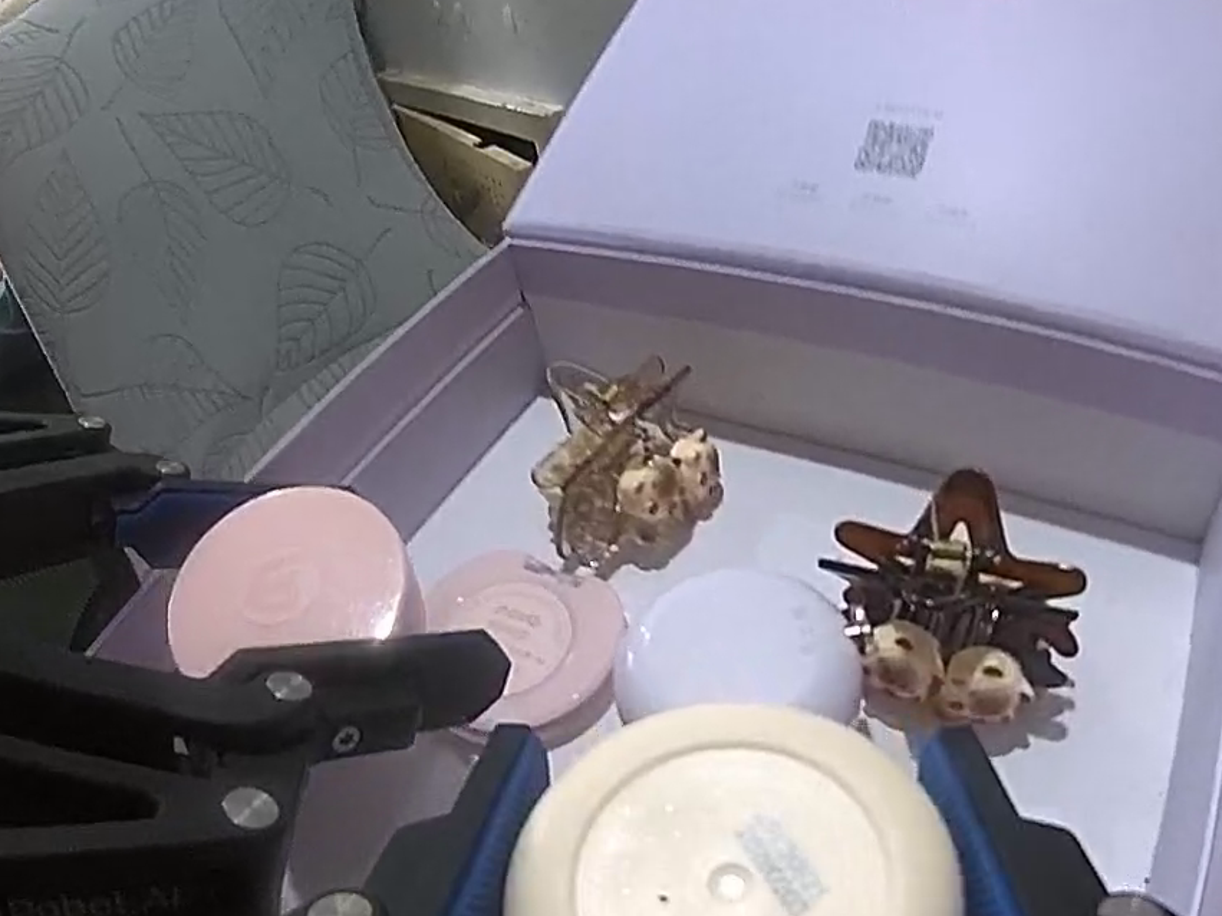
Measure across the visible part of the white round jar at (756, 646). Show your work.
Actual size ≈ 4.5 cm
Edge pixels: (625, 645), (855, 648)
Apparent size = √((855 - 625)² + (648 - 645)²) = 230 px
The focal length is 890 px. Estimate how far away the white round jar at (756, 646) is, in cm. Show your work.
Distance = focal length × actual size / apparent size = 890 × 4.5 / 230 = 17.4 cm
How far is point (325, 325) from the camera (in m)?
0.725
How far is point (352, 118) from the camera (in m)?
0.720
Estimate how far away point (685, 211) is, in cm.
23.7
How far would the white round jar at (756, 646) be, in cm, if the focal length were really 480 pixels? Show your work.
Distance = focal length × actual size / apparent size = 480 × 4.5 / 230 = 9.4 cm
